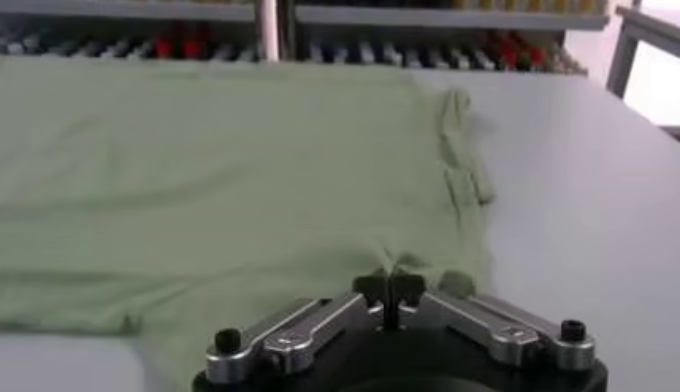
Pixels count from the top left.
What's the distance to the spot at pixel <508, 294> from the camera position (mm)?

305

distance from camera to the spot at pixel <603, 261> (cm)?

33.3

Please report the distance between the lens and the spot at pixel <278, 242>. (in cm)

35.4

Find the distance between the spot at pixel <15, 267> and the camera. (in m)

0.328

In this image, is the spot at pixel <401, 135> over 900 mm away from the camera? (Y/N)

N.

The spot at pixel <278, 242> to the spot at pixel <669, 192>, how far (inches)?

12.8

